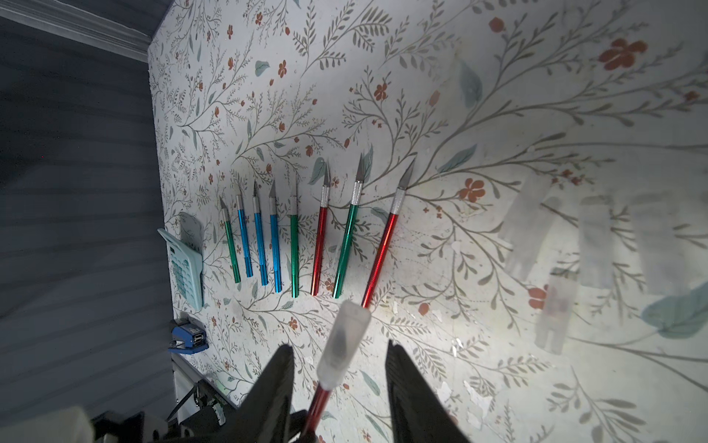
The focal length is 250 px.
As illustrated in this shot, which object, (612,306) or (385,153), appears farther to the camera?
(385,153)

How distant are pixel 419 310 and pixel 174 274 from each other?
1.934 ft

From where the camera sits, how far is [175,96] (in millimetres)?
507

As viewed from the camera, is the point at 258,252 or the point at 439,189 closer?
the point at 439,189

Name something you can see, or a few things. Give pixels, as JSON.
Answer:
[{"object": "cap", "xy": [347, 333]}]

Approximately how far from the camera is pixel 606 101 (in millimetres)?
128

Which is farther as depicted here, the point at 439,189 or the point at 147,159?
the point at 147,159

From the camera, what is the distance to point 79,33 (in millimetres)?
539

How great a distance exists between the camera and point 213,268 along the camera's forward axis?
45.0 cm

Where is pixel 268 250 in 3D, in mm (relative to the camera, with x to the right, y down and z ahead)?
(-99, 41, 334)

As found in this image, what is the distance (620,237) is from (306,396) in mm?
324

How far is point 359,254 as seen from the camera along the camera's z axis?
0.237 meters

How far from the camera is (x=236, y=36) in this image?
0.344 metres

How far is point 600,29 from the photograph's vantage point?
12.7 centimetres

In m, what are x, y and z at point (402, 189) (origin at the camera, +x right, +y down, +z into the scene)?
(0.048, -0.020, 0.198)

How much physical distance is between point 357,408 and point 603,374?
0.201m

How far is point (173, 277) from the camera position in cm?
58.2

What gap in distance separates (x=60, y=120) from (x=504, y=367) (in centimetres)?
83.9
